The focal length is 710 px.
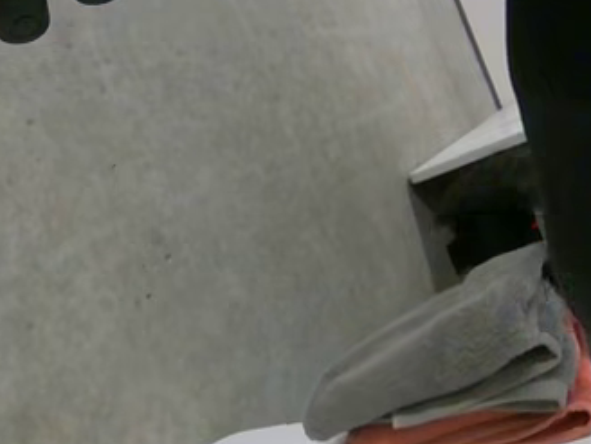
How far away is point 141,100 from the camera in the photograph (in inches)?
39.95

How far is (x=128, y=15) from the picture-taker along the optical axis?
1.053 m

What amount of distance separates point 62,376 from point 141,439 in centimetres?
13.4

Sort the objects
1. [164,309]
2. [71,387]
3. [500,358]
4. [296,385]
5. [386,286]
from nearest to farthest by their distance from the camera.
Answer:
[500,358]
[71,387]
[164,309]
[296,385]
[386,286]

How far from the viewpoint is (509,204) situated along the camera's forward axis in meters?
1.848

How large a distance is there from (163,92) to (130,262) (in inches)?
11.68

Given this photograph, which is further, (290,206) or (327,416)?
(290,206)

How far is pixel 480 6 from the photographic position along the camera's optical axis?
2.612 metres

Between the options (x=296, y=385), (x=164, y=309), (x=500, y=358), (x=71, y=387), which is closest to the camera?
(x=500, y=358)

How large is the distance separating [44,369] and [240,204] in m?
0.478

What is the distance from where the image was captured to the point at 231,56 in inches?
49.48

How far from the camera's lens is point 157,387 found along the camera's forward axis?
34.16 inches

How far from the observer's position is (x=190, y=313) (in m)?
0.960

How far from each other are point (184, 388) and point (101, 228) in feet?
0.768

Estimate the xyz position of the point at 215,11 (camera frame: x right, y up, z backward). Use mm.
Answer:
(-144, 371, -1258)

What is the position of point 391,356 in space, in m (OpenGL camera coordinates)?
(0.080, -0.114, -0.602)

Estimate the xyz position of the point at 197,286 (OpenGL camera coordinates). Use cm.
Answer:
(-14.0, -9.1, -99.2)

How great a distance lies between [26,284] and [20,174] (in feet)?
0.433

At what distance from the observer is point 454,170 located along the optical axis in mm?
1900

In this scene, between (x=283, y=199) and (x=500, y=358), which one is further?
(x=283, y=199)

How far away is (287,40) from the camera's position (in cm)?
145.6

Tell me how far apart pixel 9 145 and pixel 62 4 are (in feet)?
0.822

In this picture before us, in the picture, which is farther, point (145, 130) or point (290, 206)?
point (290, 206)
